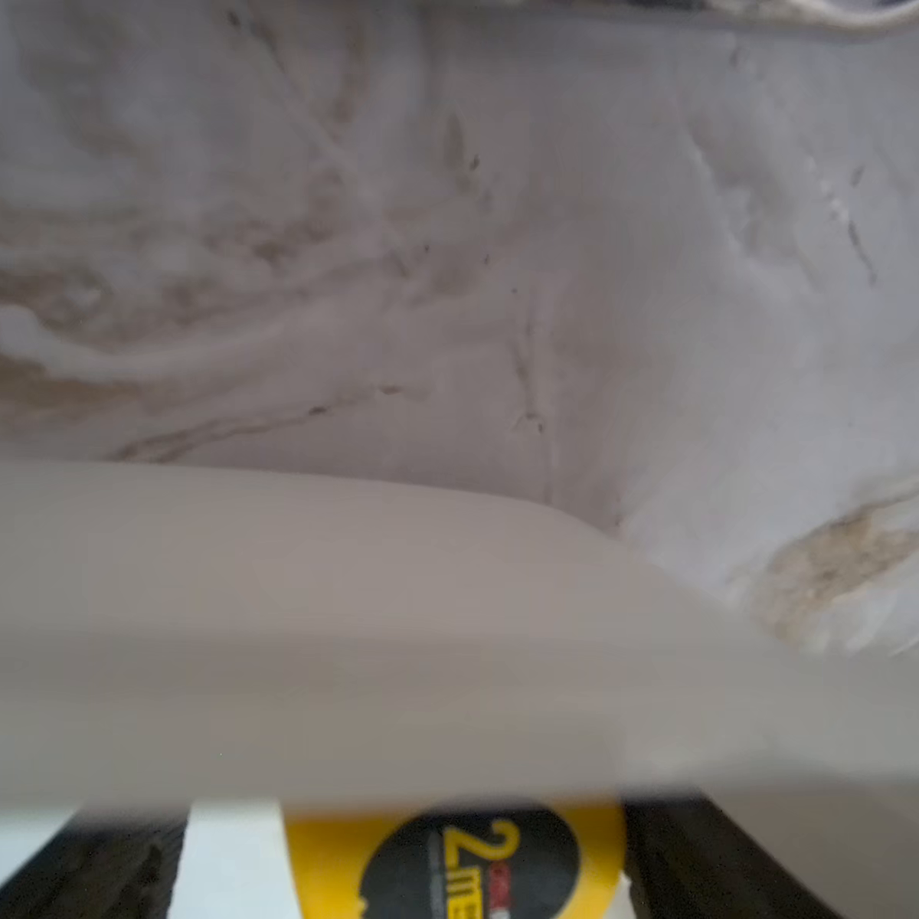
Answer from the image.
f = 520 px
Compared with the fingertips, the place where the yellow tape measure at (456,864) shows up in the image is lower.
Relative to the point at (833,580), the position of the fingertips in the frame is lower.
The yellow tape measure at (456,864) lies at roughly 7 cm from the camera.
